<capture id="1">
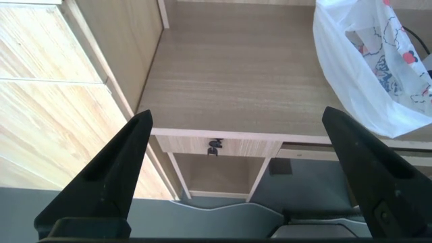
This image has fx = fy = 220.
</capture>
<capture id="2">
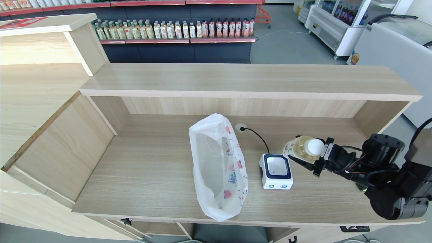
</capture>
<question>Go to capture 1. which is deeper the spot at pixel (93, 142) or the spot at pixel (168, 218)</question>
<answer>the spot at pixel (168, 218)</answer>
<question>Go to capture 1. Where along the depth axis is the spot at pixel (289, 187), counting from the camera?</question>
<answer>107.3 centimeters</answer>
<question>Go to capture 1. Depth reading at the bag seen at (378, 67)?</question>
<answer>50.9 centimeters</answer>
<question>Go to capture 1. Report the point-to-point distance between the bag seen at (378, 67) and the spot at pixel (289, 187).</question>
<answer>70.8 centimeters</answer>
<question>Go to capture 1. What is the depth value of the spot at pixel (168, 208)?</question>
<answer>101.9 centimeters</answer>
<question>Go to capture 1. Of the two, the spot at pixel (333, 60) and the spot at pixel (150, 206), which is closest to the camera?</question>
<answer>the spot at pixel (333, 60)</answer>
